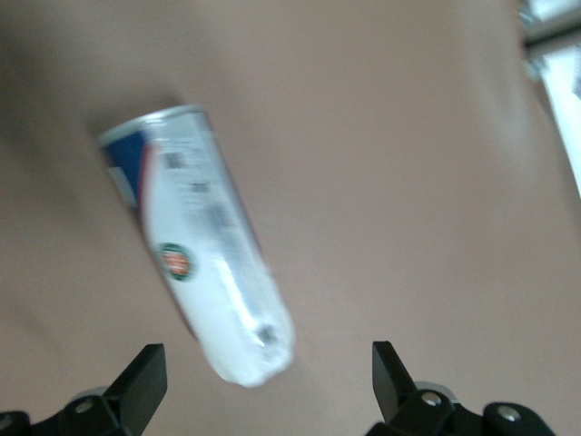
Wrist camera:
Give the sideways, vertical and forward/back distances from the fingertips to the can located at (205, 244). In cm, please. 5.0cm to the left, 3.2cm up, 8.8cm forward
